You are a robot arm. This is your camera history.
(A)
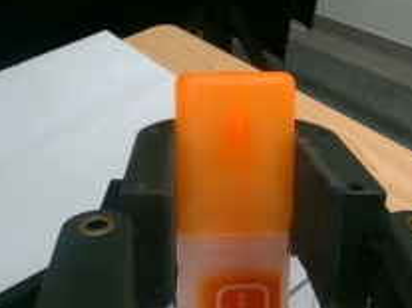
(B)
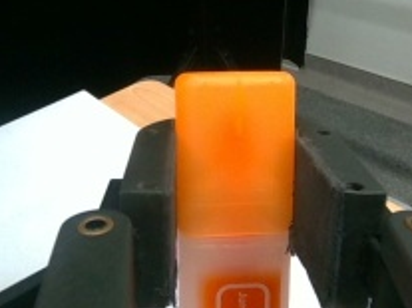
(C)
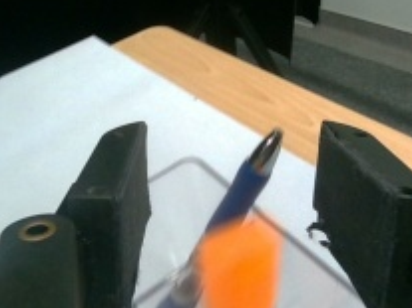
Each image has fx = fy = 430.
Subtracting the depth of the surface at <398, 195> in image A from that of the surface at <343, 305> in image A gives -29 centimetres.
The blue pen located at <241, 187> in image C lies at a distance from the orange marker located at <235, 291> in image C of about 4 centimetres.
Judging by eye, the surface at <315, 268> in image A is 8 centimetres from the camera.
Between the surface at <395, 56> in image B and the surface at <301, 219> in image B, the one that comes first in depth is the surface at <301, 219> in image B.
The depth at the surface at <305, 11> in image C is 184 centimetres.
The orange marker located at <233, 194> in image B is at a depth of 9 centimetres.
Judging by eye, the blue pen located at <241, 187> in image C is 16 centimetres from the camera.
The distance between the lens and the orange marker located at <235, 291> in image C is 15 centimetres.
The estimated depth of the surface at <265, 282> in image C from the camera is 15 centimetres.
